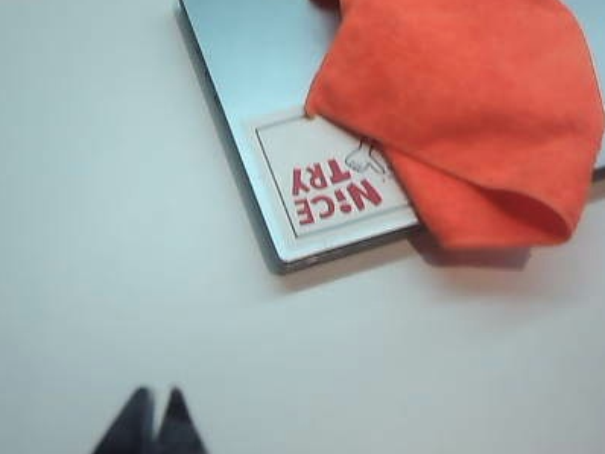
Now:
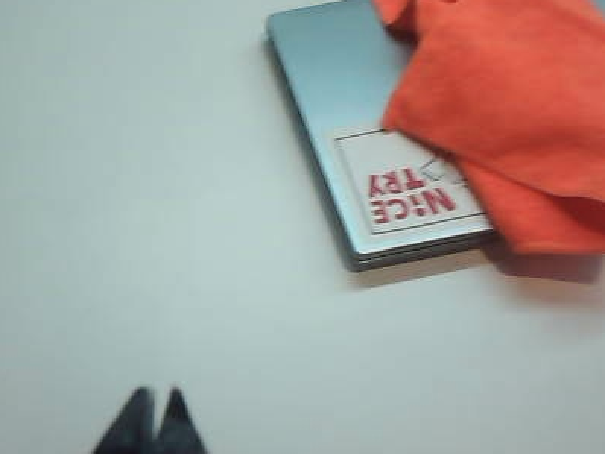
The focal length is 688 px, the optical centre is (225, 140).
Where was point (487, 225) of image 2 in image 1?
[414, 219]
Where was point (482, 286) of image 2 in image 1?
[412, 280]
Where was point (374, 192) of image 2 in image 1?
[298, 188]
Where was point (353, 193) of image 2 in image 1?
[276, 191]
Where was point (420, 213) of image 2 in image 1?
[346, 210]
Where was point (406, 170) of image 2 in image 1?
[331, 162]
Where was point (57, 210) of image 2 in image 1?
out of view
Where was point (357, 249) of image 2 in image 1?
[283, 256]
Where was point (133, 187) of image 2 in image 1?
[40, 193]
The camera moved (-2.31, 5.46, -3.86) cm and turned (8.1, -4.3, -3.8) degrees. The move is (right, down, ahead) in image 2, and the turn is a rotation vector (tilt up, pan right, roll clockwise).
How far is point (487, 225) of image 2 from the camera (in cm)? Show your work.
Same point in image 1: (414, 219)
Lens distortion: small
Without the rotation = (414, 219) rotated by (-8.1, 4.3, 3.8) degrees = (468, 338)
Disparity in y = 338 - 225 = 113 px
Pixels from centre = 338 - 140 = 198 px
Depth = (focal length * move down - pixels from centre * move ahead) / disparity = (688 * 5.46 - 198 * (-3.86)) / 113 = (3756.48 - (-764.28)) / 113 = 4520.76 / 113 = 40.0 cm
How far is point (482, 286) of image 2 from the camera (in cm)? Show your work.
Same point in image 1: (412, 280)
Lens distortion: small
Without the rotation = (412, 280) rotated by (-8.1, 4.3, 3.8) degrees = (464, 405)
Disparity in y = 405 - 286 = 119 px
Pixels from centre = 405 - 140 = 265 px
Depth = (focal length * move down - pixels from centre * move ahead) / disparity = (688 * 5.46 - 265 * (-3.86)) / 119 = (3756.48 - (-1022.9)) / 119 = 4779.38 / 119 = 40.2 cm
